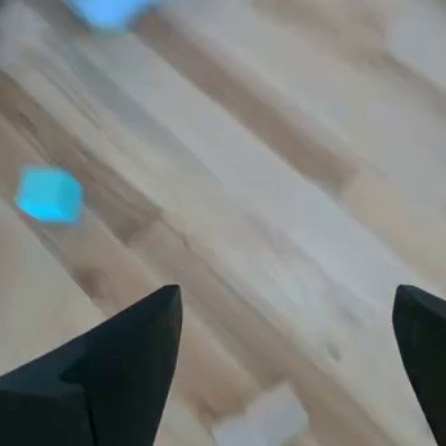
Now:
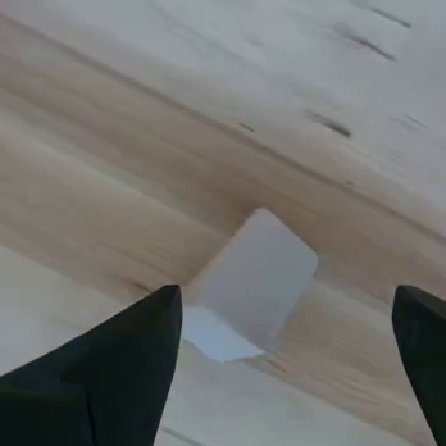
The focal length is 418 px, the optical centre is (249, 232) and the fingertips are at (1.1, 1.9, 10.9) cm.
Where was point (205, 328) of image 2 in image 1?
[241, 439]
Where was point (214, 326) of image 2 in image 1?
[246, 441]
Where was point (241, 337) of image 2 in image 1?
[262, 444]
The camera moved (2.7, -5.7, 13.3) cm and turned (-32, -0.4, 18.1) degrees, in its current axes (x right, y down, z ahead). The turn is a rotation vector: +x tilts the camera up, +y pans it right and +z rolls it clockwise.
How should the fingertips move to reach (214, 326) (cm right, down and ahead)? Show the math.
Same point in image 1: (246, 441)
Lens distortion: small
With the camera's turn undone = (246, 441) rotated by (32, 0.4, -18.1) degrees = (273, 187)
Disparity in y = 187 - 326 = -139 px
Pixels from centre = 187 - 232 = -45 px
Depth = (focal length · move down - pixels from centre · move ahead) / disparity = (418 · (-5.7) - (-45) · 13.3) / (-139) = (-2382.6 - (-598.5)) / (-139) = -1784.1 / (-139) = 12.8 cm
Right of the camera = (x - centre x) · depth / focal length = (214 - 249) · 12.8 / 418 = -1.1 cm
Down from the camera = (y - centre y) · depth / focal length = (326 - 232) · 12.8 / 418 = 2.9 cm
From the fingertips = (right, down, depth) - fingertips = (-1.1, 2.9, 12.8) - (1.1, 1.9, 10.9) = (-2.2, 1.0, 1.9) cm
Between the fingers? maybe
